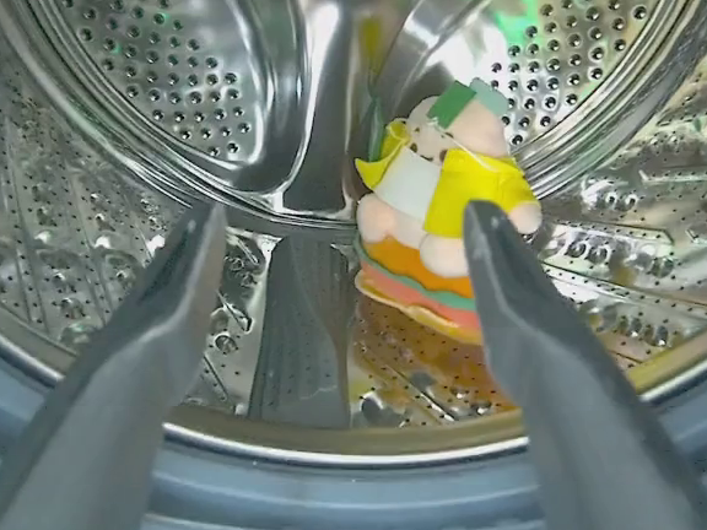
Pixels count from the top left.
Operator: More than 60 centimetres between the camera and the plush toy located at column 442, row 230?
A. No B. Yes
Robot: A
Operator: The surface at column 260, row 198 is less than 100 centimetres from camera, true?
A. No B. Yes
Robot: B
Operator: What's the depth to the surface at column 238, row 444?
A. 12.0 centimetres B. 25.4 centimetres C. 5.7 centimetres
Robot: B
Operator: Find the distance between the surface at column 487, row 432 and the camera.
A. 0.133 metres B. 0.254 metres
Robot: B
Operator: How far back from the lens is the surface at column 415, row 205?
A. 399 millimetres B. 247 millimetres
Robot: A
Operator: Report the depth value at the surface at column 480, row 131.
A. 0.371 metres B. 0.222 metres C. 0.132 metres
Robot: A
